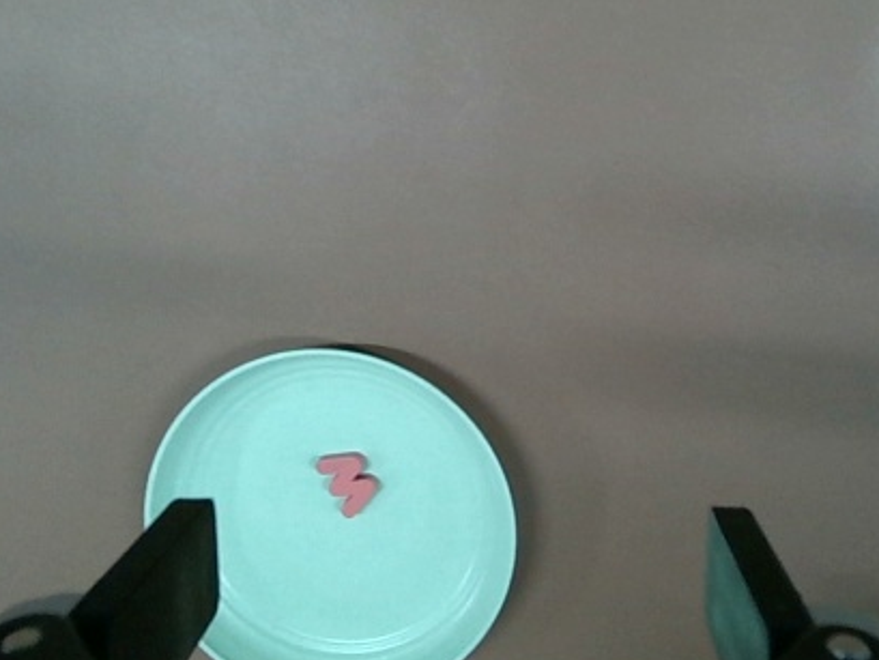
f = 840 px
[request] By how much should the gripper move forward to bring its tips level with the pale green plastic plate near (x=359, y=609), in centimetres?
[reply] 28.7
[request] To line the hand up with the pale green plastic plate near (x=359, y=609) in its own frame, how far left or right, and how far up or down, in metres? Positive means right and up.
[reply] -0.078, -0.175
